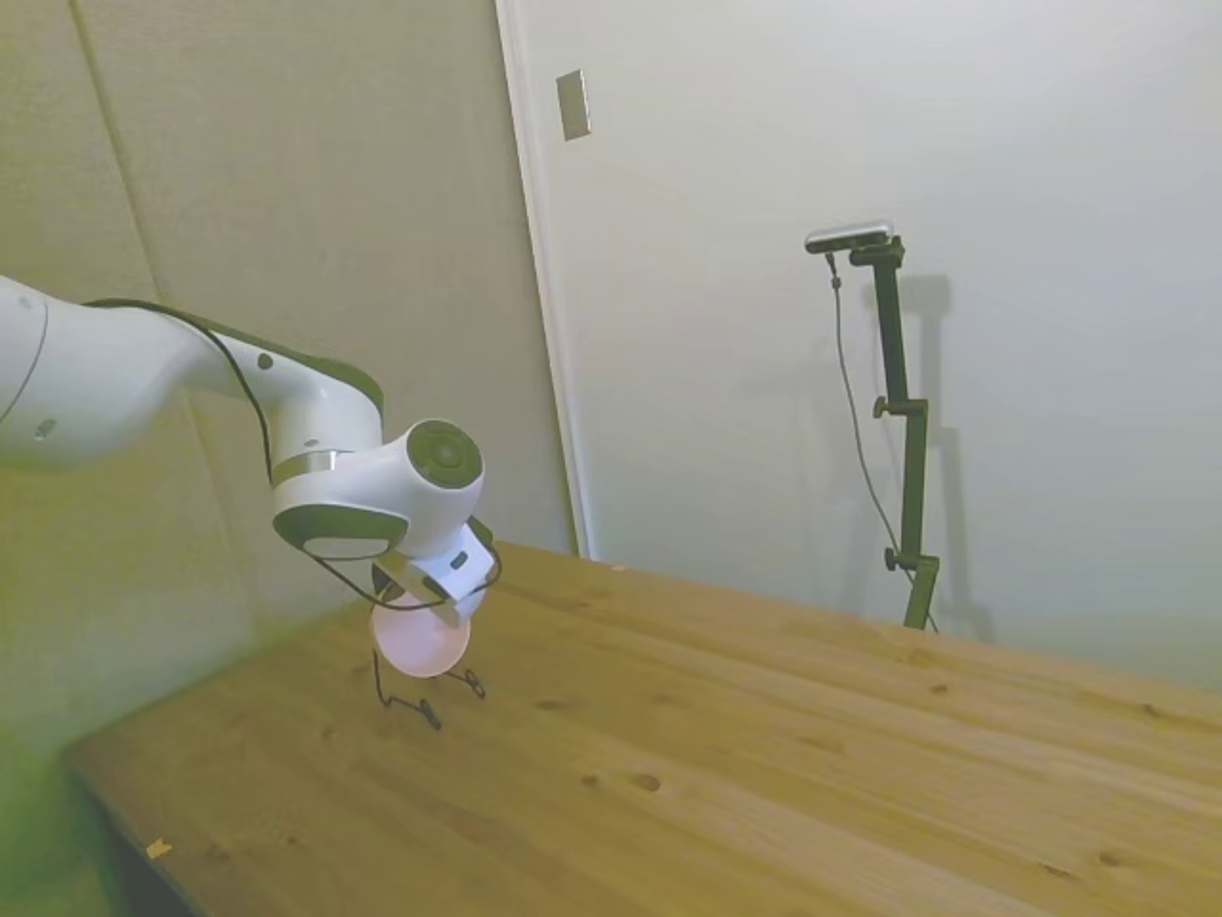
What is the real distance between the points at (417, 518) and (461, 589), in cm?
12.3
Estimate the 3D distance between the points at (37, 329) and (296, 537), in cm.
24.7
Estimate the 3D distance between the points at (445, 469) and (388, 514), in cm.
6.4
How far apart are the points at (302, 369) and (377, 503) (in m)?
0.137
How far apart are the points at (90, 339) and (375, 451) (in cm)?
22.1
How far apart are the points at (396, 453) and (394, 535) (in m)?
0.075
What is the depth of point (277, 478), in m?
0.629
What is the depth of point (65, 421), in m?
0.445
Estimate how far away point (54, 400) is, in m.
0.436
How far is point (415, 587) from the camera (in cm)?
80.4
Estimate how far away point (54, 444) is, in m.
0.448
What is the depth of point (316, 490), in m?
0.615
